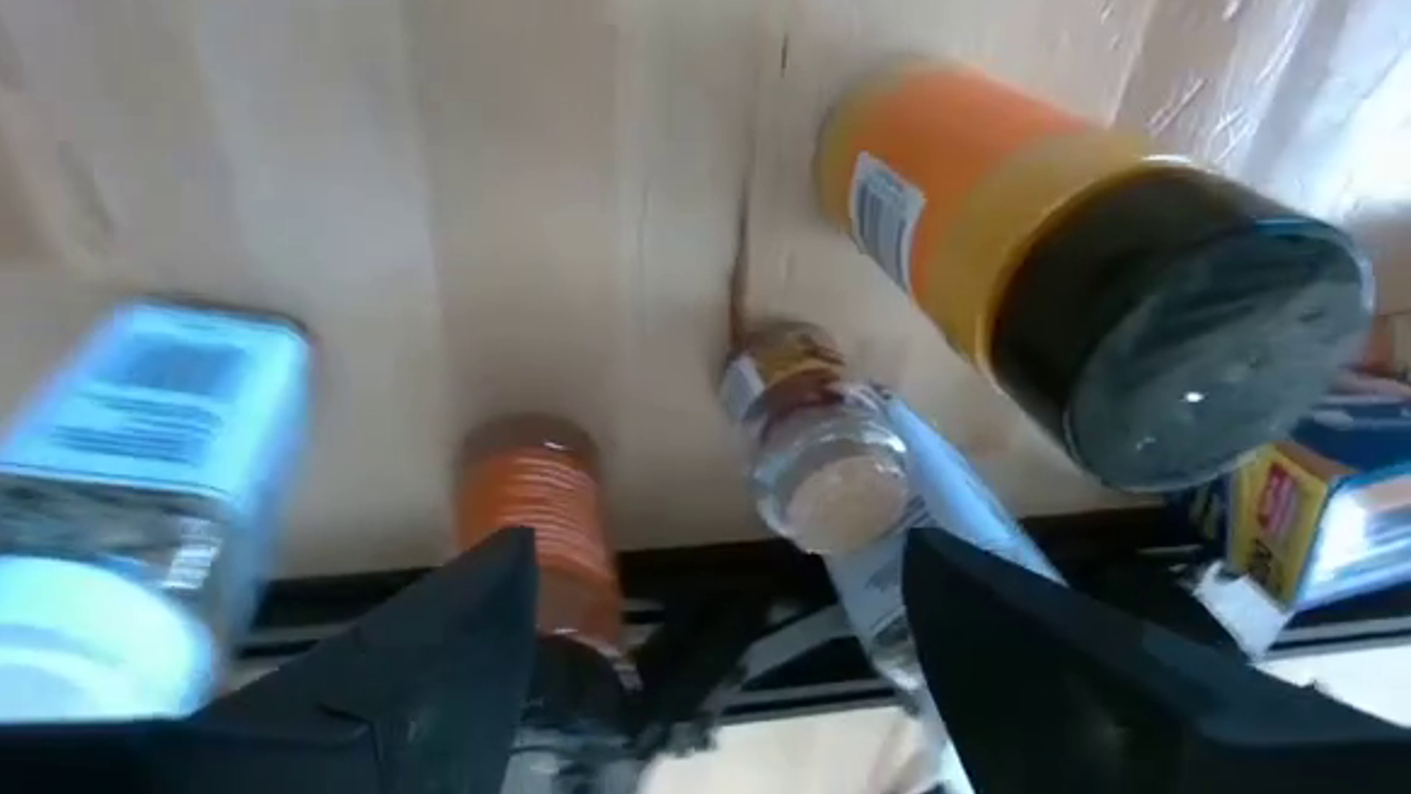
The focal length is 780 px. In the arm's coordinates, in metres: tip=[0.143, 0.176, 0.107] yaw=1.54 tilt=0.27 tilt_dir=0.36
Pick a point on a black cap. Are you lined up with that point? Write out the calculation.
Black cap: at (1187, 311)
Going straight down, the gripper lands at: (645, 242)
Offset right in the picture ≈ 0.067 m
Offset up in the picture ≈ 0.028 m (measured in the arm's xy plane; from this camera angle, the point appears below the landing spot)
Picture right, in the arm's axes = (cos(yaw), sin(yaw)) = (cos(1.54), sin(1.54)) = (0.031, 1.000)
Picture up, in the arm's axes = (-sin(yaw), cos(yaw)) = (-1.000, 0.031)
Move = offset right * picture right + offset up * picture up = 0.067 * (0.031, 1.000) + 0.028 * (-1.000, 0.031) = (-0.026, 0.068) m
Goal = tip + move = (0.143, 0.176) + (-0.026, 0.068) = (0.117, 0.244) m
Distance to move = sqrt((-0.026)^2 + 0.068^2) = 0.073 m
Lined up (within 0.02 m)? 0.073 >= 0.02, so no
